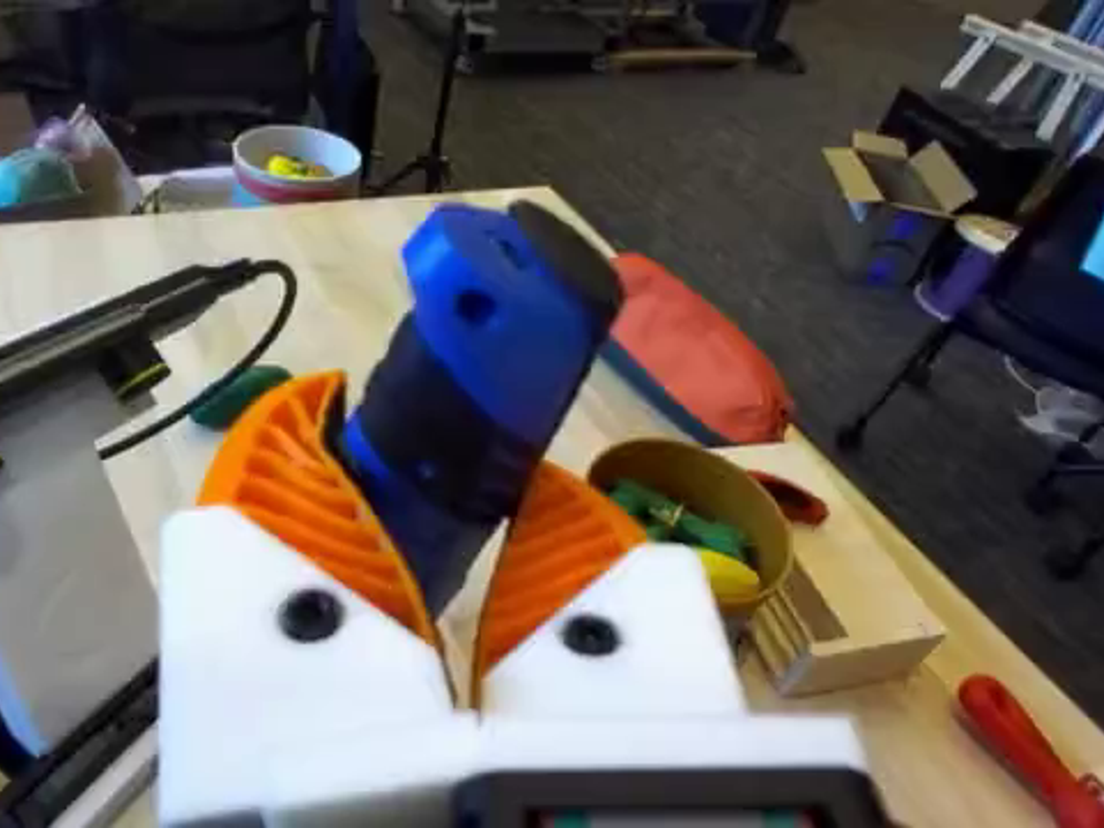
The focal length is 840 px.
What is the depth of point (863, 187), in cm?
288.6
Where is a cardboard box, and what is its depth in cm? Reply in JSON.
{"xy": [900, 194], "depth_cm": 299.6}
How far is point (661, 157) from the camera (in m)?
3.543
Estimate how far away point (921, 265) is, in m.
2.973
